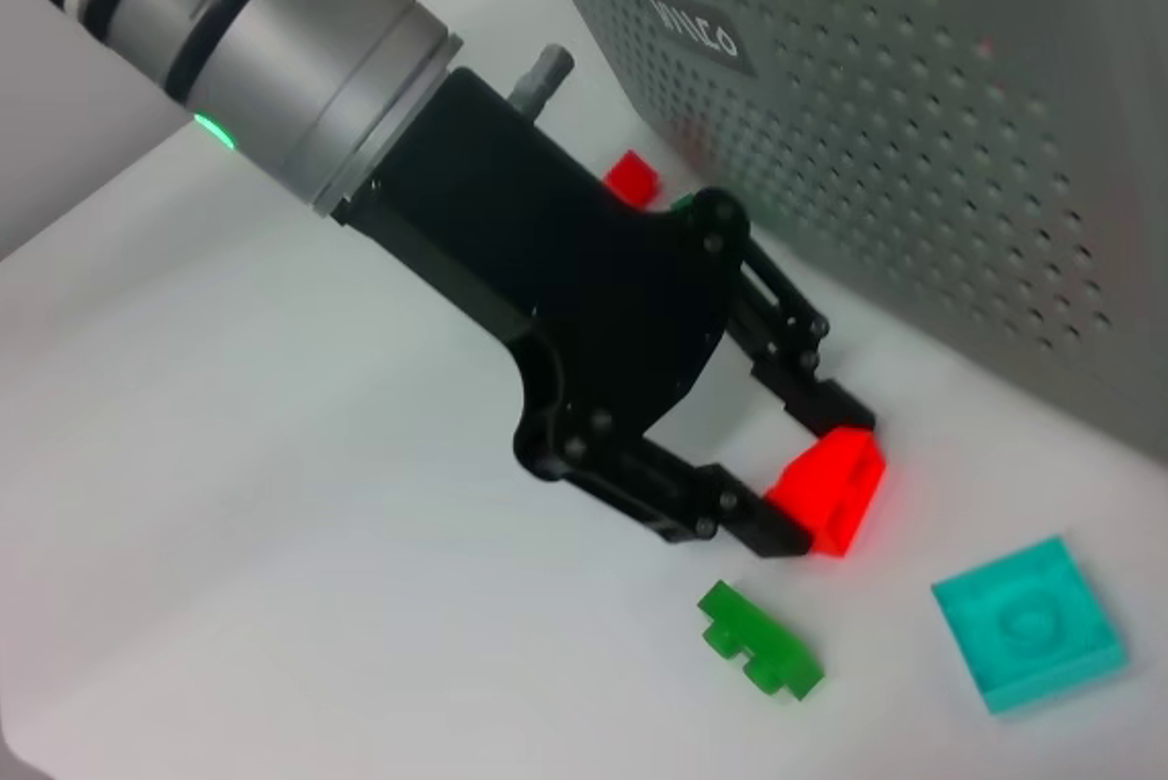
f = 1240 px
Width across the blue block near x=1034, y=633, please. Roughly is fine.

My estimate is 31 millimeters.

the small red block near x=825, y=490 how wide
Roughly is fine.

About 21 millimeters across.

Can you see whether the small red block near x=825, y=490 or the blue block near x=1034, y=633 is farther from the camera?

The more distant is the small red block.

